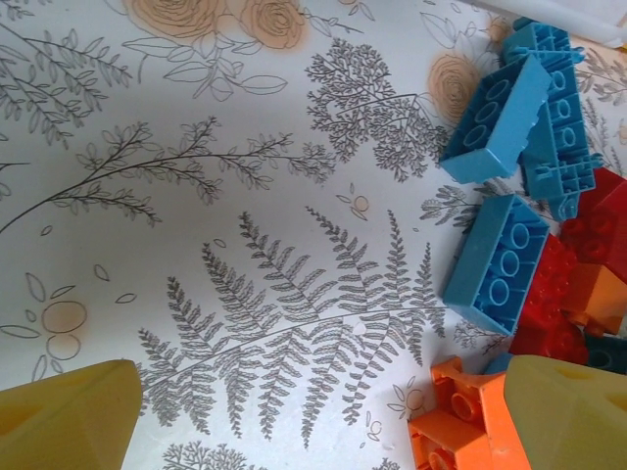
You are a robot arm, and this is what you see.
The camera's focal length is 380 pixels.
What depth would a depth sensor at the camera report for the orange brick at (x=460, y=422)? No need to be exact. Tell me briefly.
Roughly 0.18 metres from the viewpoint.
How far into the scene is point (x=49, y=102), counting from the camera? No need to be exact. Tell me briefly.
Estimated at 0.13 metres.
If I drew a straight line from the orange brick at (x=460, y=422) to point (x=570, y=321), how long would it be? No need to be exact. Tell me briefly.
Approximately 0.09 metres.
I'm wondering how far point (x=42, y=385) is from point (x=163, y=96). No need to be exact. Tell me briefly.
About 0.11 metres.
